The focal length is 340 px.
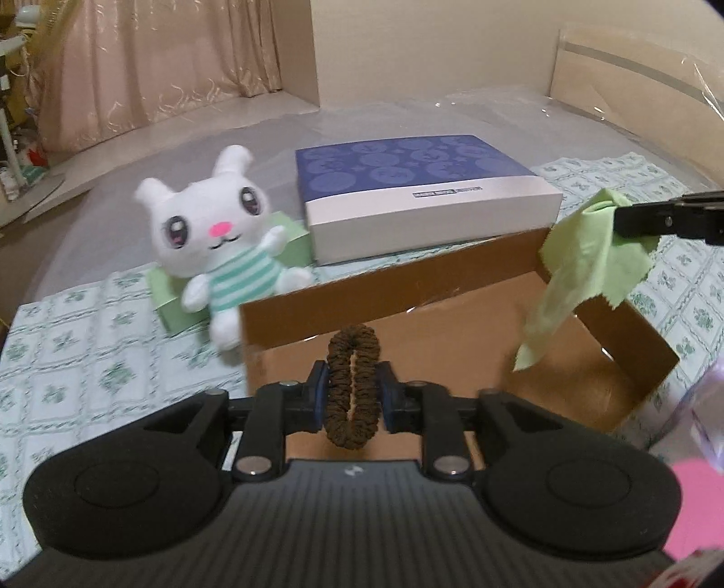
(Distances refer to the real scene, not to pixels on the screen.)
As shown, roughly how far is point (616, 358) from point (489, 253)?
0.180 meters

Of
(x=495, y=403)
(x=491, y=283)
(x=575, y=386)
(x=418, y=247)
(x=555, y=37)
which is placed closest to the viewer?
(x=495, y=403)

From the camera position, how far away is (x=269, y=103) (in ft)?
4.161

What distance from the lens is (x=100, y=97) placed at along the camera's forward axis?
3.852ft

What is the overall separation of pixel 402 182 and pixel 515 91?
1302 millimetres

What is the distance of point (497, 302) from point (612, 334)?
135 mm

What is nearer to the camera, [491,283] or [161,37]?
[491,283]

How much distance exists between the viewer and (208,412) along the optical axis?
0.077 meters

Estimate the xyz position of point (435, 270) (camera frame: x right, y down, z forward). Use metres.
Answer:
(0.078, -0.015, 0.316)

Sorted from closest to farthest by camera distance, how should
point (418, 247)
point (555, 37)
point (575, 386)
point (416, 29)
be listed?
point (575, 386) → point (418, 247) → point (416, 29) → point (555, 37)

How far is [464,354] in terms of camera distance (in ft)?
0.967

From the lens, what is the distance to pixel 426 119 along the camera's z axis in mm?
856

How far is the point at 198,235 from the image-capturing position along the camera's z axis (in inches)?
10.67

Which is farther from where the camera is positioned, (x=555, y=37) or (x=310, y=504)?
(x=555, y=37)

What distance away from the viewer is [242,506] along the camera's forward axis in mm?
46

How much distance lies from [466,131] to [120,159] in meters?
1.187

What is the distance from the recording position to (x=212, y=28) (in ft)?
4.036

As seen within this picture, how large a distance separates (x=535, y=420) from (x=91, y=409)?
37.1 cm

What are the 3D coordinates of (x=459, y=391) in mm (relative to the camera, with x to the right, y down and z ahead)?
(89, 89, 267)

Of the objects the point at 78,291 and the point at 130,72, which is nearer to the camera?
the point at 78,291

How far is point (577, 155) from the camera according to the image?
0.675 meters

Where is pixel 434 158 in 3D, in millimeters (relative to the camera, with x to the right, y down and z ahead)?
(128, -202, 498)

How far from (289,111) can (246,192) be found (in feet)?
3.179
